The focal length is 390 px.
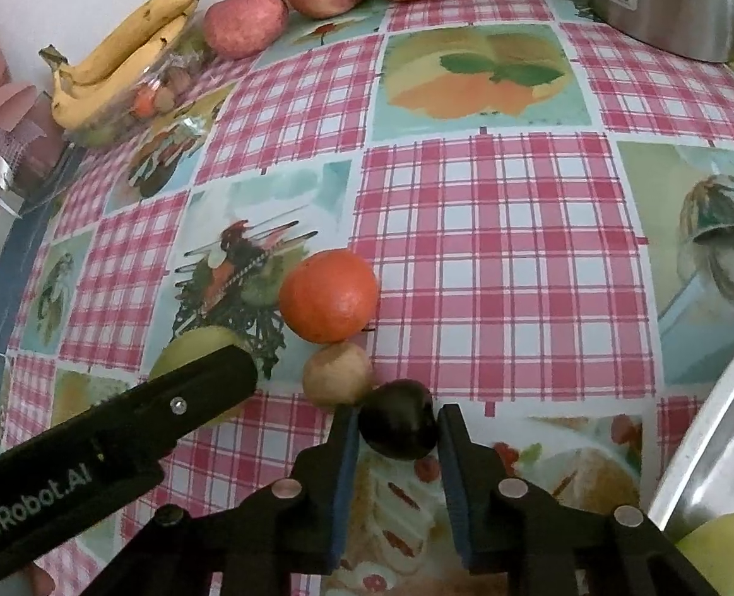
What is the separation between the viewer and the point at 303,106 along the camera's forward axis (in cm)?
22.4

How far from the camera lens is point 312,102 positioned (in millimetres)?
222

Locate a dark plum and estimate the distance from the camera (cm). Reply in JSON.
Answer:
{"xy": [398, 427], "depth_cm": 11.2}

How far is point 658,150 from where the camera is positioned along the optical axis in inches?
5.31

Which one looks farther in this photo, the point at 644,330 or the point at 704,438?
the point at 644,330

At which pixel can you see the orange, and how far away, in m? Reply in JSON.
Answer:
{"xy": [328, 297], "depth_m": 0.130}

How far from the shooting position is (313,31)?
0.280 meters

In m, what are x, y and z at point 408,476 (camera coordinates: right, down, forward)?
(0.014, 0.063, 0.125)

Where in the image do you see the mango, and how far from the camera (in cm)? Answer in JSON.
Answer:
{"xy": [193, 347], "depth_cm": 13.5}

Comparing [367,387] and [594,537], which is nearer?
[594,537]

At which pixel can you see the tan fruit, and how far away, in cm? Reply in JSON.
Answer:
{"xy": [336, 372], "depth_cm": 12.8}

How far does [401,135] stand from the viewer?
0.186m

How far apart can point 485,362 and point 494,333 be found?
0.012 m

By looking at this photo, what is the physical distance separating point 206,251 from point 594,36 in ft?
0.916

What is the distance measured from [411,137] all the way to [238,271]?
11.0cm

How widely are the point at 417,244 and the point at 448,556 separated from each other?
0.397 ft

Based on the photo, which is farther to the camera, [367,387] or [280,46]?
[280,46]

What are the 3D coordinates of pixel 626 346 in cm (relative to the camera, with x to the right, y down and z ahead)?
(9.2, 1.6, 11.4)

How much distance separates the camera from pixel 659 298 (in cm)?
11.5

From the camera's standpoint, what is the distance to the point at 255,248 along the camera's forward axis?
0.190 meters

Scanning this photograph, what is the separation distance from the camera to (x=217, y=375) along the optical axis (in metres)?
0.114
